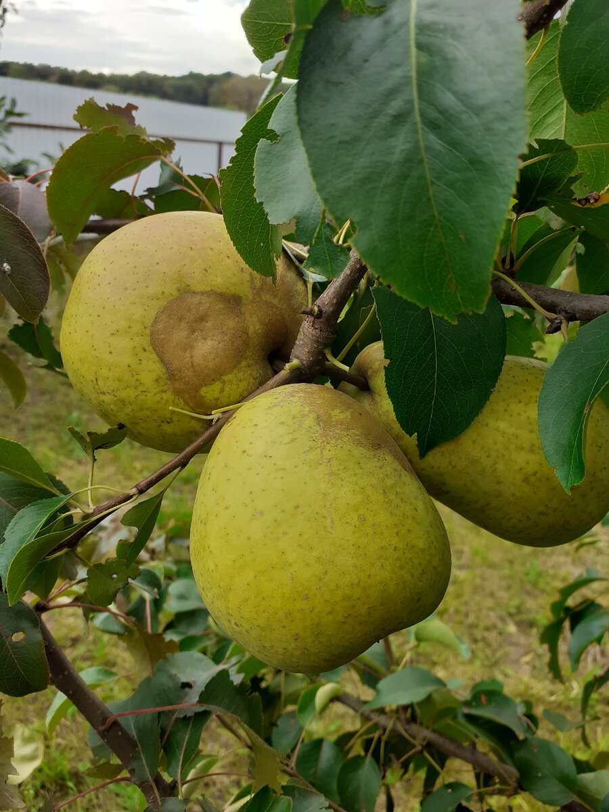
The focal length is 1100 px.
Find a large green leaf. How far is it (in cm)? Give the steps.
Location: (244, 199)
Edge pixels: (252, 115), (252, 269)
Span in the image = 269 - 115 = 154 px
Actual span ~ 4.7 cm
Distance = focal length * actual span / span in the image = 1100 * 4.7 / 154 = 33.6 cm
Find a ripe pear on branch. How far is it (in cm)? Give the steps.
Location: (314, 532)
Edge pixels: (273, 390), (350, 658)
Span in the image = sqrt((350 - 273)**2 + (658 - 390)**2) = 279 px
Actual span ~ 8.2 cm
Distance = focal length * actual span / span in the image = 1100 * 8.2 / 279 = 32.3 cm
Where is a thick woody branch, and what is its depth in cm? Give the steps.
Location: (291, 373)
Edge pixels: (57, 549), (364, 273)
Span in the image = sqrt((364 - 57)**2 + (549 - 273)**2) = 413 px
Actual span ~ 13.0 cm
Distance = focal length * actual span / span in the image = 1100 * 13.0 / 413 = 34.6 cm
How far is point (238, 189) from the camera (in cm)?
33.0
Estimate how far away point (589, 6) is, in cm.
29.0
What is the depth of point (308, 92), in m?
0.246
